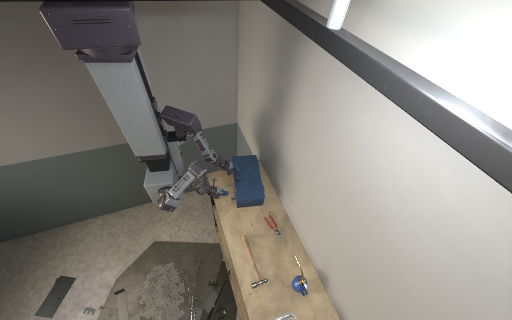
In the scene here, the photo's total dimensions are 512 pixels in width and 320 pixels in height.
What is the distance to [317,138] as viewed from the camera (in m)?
0.98

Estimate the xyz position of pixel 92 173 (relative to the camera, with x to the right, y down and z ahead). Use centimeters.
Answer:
(-164.5, 13.6, 210.3)

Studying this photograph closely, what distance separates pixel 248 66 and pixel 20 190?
238.5cm

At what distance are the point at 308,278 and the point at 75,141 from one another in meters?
2.13

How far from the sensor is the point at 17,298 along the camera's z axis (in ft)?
6.68

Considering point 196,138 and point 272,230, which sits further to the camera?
point 272,230

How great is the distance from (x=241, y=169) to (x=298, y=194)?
1.677 feet

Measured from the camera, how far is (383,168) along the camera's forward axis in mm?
680

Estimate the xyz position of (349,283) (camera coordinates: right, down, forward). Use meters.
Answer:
(0.452, 0.596, 1.009)

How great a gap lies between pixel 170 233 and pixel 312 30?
8.742 feet

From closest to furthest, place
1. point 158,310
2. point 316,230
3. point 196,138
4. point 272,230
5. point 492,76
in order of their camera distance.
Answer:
point 492,76 → point 316,230 → point 196,138 → point 272,230 → point 158,310

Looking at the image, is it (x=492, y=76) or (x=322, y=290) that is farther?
(x=322, y=290)

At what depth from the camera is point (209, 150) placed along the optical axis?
1.35 m

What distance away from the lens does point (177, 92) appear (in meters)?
1.80

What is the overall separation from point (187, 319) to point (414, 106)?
99.97 inches

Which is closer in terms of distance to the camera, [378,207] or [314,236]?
[378,207]

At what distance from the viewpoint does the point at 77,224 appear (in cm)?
253.6

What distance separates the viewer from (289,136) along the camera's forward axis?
123.8 centimetres

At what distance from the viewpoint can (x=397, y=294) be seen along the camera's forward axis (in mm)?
747

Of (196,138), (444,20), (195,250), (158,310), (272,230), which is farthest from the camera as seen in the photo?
(195,250)

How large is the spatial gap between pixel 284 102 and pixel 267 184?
0.73 meters

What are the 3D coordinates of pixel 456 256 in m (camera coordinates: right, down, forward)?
(0.514, 0.248, 0.536)

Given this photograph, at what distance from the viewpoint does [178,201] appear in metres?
1.18
